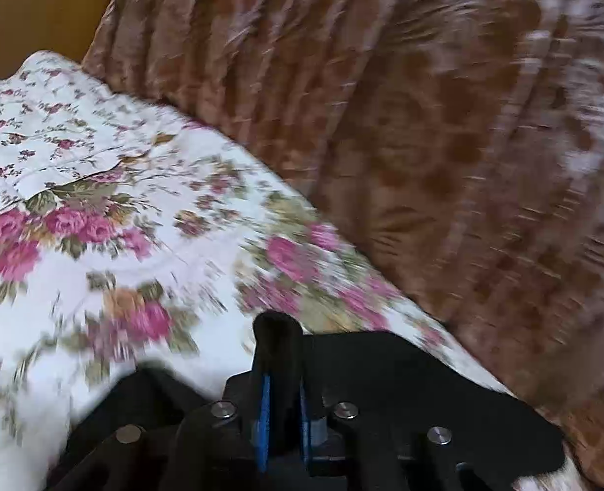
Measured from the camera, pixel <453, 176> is 333 mm away.
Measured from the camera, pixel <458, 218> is 357 mm away.
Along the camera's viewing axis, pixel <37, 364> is 118 mm out.
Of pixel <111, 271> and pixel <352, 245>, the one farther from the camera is pixel <352, 245>.
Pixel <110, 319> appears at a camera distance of 175 mm.
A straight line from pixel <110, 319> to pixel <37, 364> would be 65 mm long.
